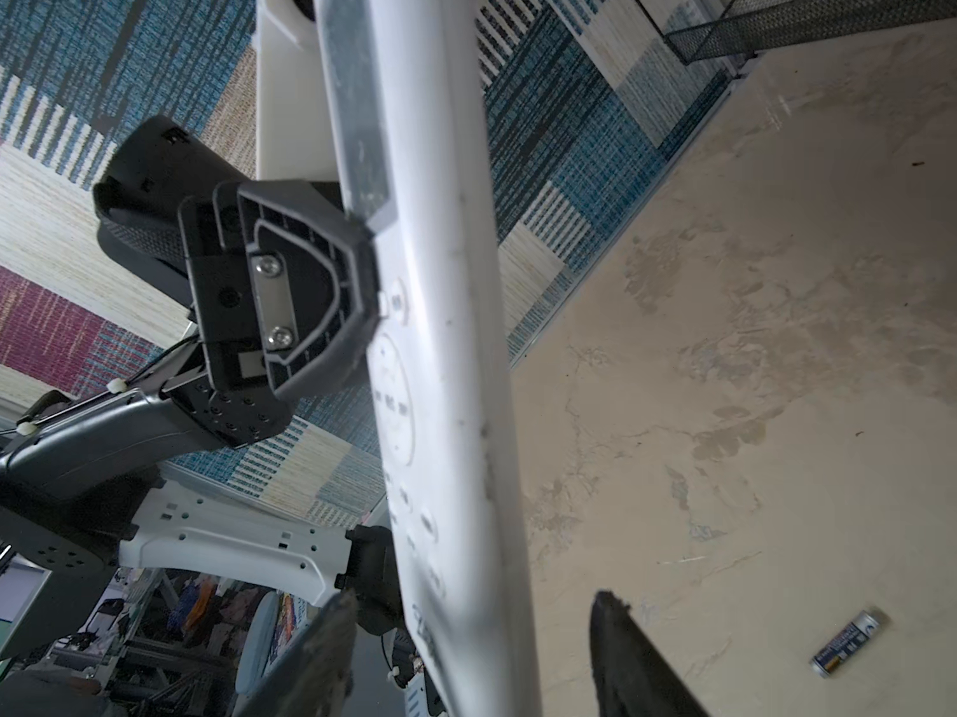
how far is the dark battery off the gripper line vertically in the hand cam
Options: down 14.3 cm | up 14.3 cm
down 14.3 cm
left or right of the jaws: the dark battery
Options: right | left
right
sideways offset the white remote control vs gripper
left 0.9 cm
